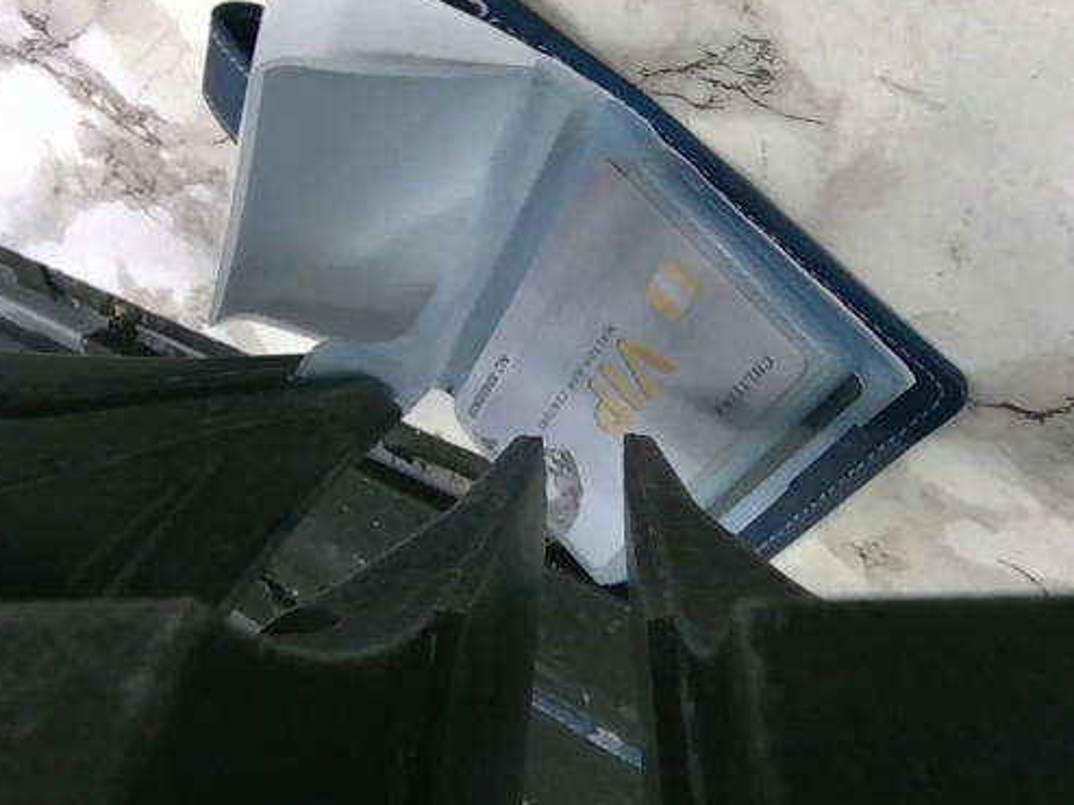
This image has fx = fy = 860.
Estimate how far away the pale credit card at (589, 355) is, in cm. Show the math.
True span ≈ 5.5 cm
Edge pixels: (520, 286), (705, 470)
Apparent span = √((705 − 520)² + (470 − 286)²) = 261 px
Distance from the camera = focal length × true span / apparent span = 860 × 5.5 / 261 = 18.1 cm
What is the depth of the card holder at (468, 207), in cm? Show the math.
True span ≈ 16.1 cm
Edge pixels: (212, 41), (833, 503)
Apparent span = √((833 − 212)² + (503 − 41)²) = 774 px
Distance from the camera = focal length × true span / apparent span = 860 × 16.1 / 774 = 17.9 cm
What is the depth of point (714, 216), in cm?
15.4
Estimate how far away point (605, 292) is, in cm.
17.0
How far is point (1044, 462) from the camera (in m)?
0.145
